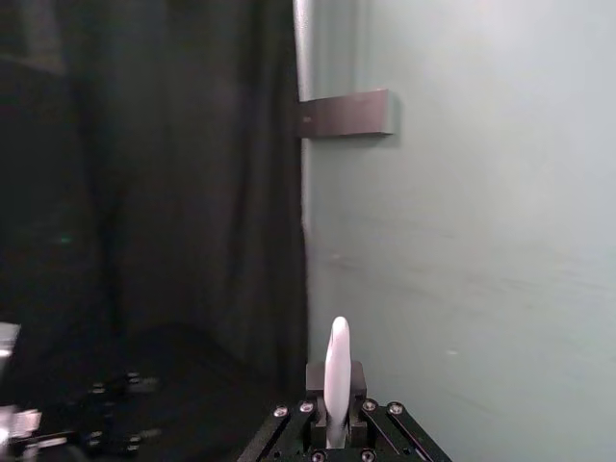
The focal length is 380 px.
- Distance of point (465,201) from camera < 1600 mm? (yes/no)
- yes
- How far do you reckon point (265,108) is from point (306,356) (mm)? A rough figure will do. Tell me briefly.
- Roughly 688 mm in a straight line.
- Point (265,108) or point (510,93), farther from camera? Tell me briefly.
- Looks like point (265,108).
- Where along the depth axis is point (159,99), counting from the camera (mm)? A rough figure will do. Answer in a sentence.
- Point (159,99) sits about 852 mm away.
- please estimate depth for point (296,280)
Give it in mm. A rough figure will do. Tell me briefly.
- Somewhere near 1017 mm.
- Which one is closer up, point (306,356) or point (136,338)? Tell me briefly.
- Point (136,338), by the look of it.
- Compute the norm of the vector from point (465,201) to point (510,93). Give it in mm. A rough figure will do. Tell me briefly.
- About 198 mm, straight-line.
